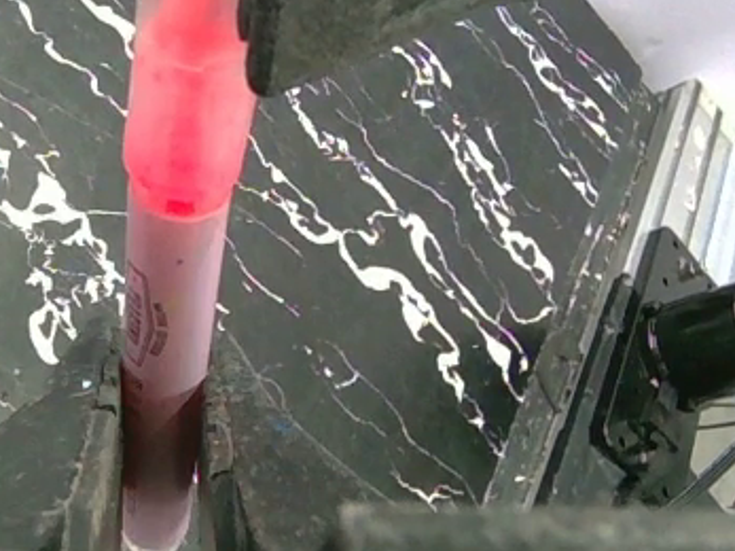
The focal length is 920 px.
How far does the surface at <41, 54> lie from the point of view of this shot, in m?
0.353 m

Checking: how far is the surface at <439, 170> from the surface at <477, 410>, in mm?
133 mm

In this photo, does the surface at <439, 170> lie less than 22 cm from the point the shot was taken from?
No

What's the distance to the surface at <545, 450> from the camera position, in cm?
50.0 cm

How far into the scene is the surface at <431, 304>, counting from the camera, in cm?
47.4 cm

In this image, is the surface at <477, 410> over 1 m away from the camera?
No

